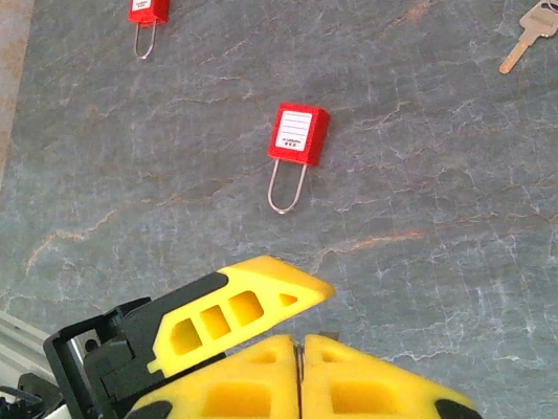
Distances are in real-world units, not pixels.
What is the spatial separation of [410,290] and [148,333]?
0.198m

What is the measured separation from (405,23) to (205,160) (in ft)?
0.695

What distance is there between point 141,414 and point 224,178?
12.77 inches

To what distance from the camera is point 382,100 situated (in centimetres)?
30.7

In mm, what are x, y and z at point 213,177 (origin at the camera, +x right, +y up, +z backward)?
(-61, 30, -387)

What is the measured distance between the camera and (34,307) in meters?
0.519

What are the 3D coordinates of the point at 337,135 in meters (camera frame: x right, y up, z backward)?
(0.047, 0.059, -0.325)

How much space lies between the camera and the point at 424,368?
277 millimetres

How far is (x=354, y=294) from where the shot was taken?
0.307 meters

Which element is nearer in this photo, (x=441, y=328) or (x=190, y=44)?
(x=441, y=328)

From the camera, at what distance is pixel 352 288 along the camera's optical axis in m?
0.309

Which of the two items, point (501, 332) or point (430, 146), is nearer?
point (501, 332)

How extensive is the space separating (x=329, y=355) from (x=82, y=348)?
4.60 inches

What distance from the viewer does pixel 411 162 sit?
0.959 feet

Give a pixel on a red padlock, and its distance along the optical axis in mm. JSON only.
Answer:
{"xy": [298, 134], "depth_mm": 320}

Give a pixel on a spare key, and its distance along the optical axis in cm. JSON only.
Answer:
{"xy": [536, 29], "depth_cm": 25.4}

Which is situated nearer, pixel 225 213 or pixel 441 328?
pixel 441 328

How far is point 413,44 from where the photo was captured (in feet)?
0.978

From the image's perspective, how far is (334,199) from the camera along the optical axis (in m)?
0.322
